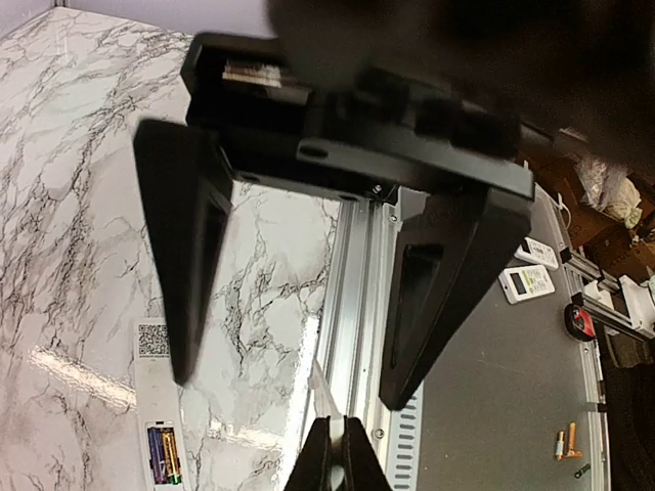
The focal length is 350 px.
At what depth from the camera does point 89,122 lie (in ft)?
1.143

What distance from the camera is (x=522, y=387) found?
40.8 cm

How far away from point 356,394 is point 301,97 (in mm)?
297

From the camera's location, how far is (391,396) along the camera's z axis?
0.113m

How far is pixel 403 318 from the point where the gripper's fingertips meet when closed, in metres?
0.050

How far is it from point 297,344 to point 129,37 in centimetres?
59.5

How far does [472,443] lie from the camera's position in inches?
13.25

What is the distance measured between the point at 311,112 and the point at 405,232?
73mm

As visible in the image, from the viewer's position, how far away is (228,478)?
0.236 m

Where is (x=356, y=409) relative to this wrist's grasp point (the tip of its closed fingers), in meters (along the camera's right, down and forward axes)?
(0.021, 0.099, 0.219)

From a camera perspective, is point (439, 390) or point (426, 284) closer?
point (426, 284)

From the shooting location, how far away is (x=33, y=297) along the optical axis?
0.234 metres

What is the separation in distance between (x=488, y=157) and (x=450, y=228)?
0.026 m

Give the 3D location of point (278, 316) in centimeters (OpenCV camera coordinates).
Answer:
(-5.4, 6.2, 33.1)

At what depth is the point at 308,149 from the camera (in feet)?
0.299

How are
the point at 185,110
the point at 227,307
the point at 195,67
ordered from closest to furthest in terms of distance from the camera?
the point at 195,67 → the point at 227,307 → the point at 185,110

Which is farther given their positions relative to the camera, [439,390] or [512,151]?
[439,390]

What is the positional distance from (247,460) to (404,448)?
0.516ft

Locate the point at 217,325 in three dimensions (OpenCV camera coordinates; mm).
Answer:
(-107, 67, 302)

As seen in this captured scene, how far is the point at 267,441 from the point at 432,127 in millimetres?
279

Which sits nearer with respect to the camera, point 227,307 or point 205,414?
point 205,414

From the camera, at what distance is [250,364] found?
0.296 m

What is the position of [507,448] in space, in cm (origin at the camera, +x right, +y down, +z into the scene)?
(21.7, 24.5, 34.8)

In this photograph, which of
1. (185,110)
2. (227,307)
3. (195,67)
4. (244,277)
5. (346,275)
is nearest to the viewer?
(195,67)

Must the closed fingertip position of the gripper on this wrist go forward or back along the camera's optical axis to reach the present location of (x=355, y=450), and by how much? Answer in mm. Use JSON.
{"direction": "back", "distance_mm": 21}

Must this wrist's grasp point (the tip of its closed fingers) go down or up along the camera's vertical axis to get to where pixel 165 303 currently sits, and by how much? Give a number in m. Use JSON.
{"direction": "up", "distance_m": 0.039}

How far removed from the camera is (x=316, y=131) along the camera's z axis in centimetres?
8.2
